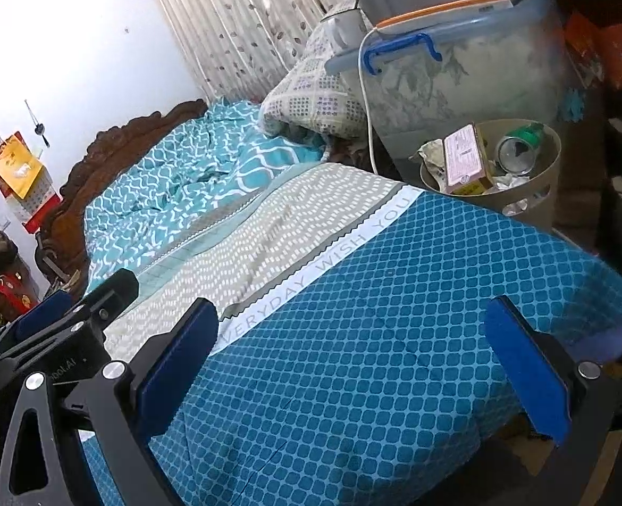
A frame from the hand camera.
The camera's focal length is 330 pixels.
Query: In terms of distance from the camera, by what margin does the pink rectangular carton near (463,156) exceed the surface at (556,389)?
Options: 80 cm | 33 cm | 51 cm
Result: 33 cm
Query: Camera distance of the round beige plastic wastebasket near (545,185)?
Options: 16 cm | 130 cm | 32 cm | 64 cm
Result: 32 cm
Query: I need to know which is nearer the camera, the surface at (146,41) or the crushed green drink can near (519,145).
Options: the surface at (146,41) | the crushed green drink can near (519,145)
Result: the crushed green drink can near (519,145)
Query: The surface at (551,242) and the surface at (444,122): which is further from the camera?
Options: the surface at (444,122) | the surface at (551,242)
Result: the surface at (444,122)
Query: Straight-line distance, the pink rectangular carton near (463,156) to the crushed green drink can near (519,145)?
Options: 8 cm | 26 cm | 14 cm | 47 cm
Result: 8 cm
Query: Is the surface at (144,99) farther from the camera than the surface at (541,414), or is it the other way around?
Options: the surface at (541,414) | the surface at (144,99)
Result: the surface at (144,99)
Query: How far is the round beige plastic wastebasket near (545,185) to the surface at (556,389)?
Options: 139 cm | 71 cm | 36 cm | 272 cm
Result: 36 cm
